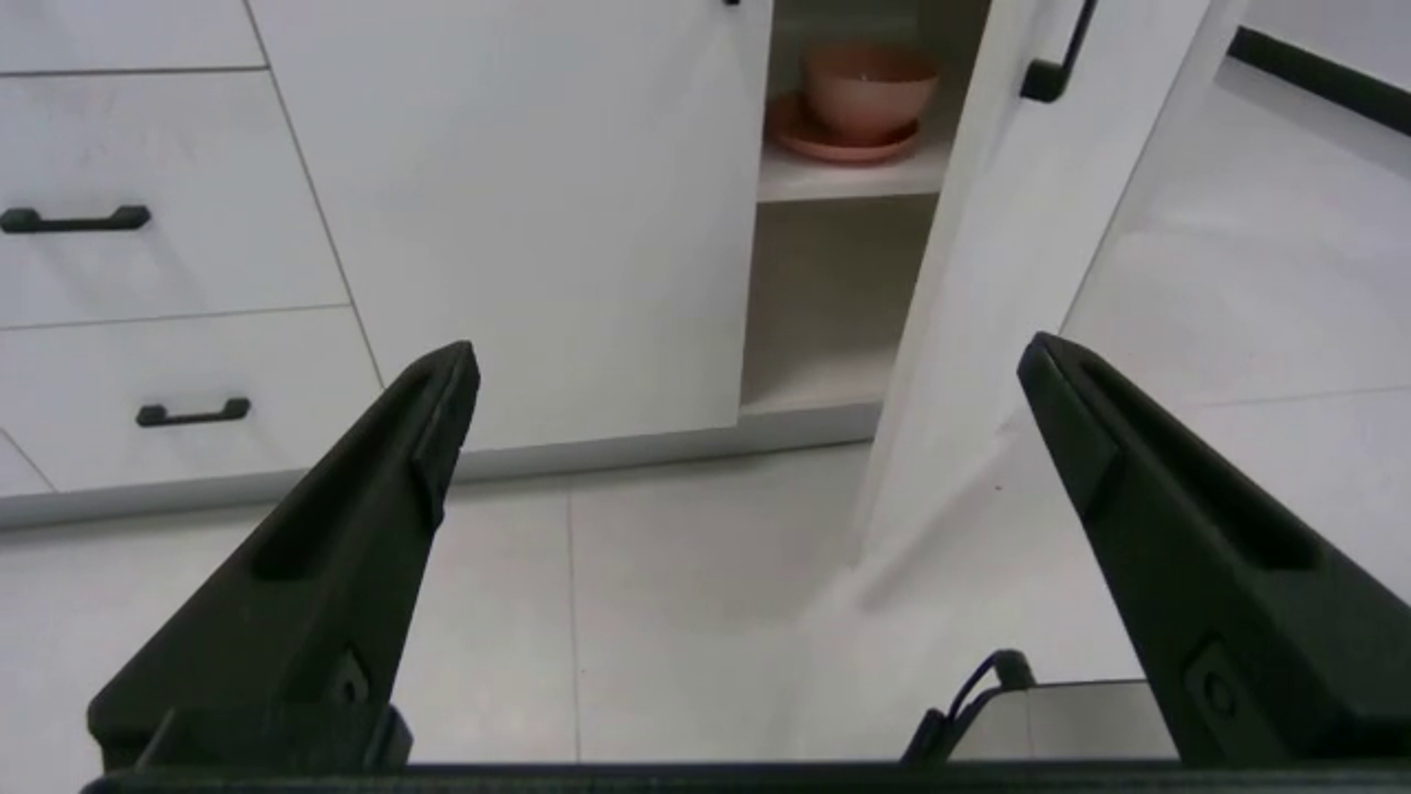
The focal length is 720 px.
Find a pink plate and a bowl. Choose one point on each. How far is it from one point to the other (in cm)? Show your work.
Pink plate: pixel (790, 124), depth ≈ 75.8 cm
Bowl: pixel (869, 95), depth ≈ 70.4 cm
Difference across the image ≈ 7.2 cm
Depth difference = 75.8 - 70.4 = 5.4 cm
Distance = √(difference across the image² + depth difference²) = √(7.2² + 5.4²) = 9.0 cm
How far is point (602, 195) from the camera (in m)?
0.650
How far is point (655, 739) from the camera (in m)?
0.693
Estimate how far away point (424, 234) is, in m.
0.644
